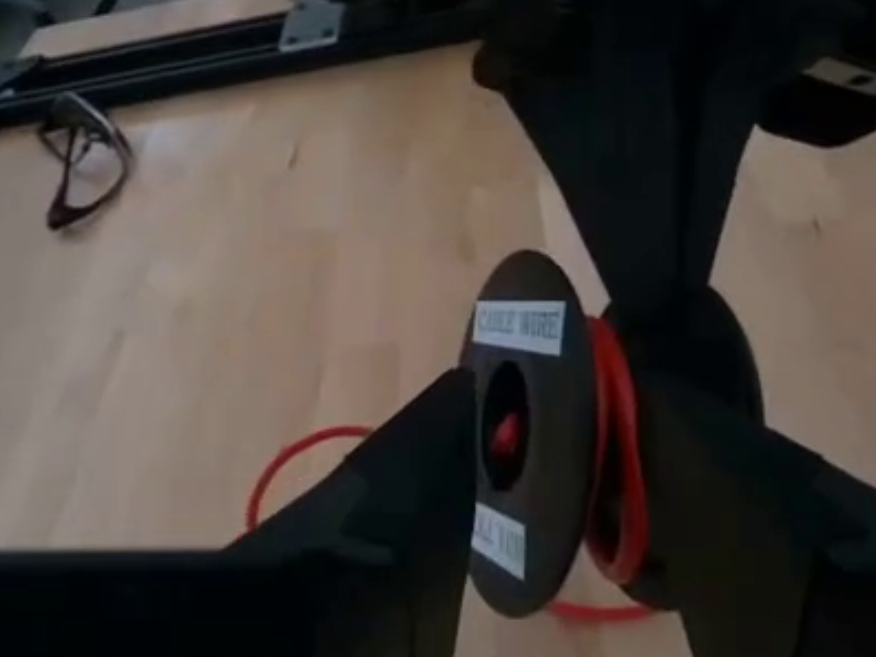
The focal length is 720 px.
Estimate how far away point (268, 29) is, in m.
0.609
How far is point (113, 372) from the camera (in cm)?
41.0
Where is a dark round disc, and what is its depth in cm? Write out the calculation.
Pixel: (525, 355)
Opposite edges: (523, 251), (538, 609)
Span in pixels = √((538 − 523)² + (609 − 251)²) = 358 px
True span ≈ 6.2 cm
Depth = focal length × true span ÷ span in pixels = 720 × 6.2 ÷ 358 = 12.5 cm
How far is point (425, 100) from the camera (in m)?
0.534
